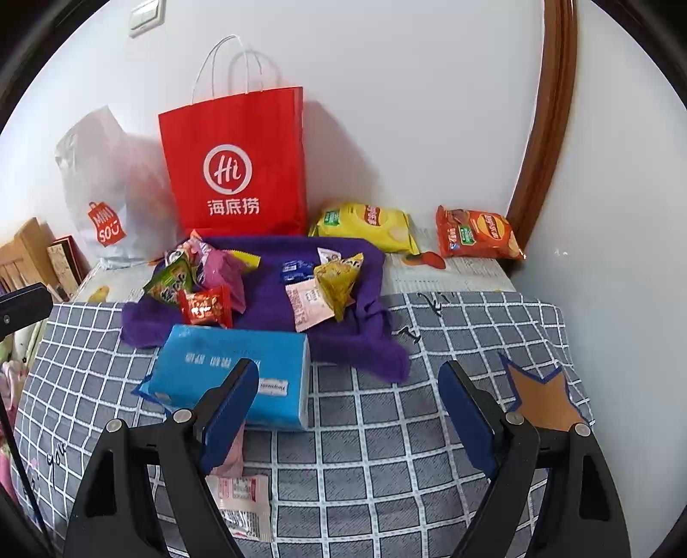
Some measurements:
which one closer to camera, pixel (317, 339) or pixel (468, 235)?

Pixel (317, 339), I think.

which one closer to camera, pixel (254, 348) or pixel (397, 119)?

Pixel (254, 348), I think.

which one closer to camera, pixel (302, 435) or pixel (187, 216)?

Pixel (302, 435), I think.

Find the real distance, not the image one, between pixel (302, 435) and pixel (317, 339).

Just about 10.0 centimeters.

